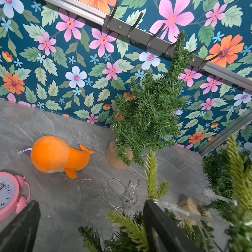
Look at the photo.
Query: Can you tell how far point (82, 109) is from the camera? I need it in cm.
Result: About 64.5 centimetres.
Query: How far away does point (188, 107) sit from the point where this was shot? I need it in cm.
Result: About 77.1 centimetres.
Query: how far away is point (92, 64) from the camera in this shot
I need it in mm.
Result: About 531 millimetres.
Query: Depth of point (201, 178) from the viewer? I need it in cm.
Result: About 80.8 centimetres.
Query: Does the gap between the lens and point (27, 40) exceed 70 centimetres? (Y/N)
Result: N.
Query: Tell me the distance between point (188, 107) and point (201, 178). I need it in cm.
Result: About 34.5 centimetres.
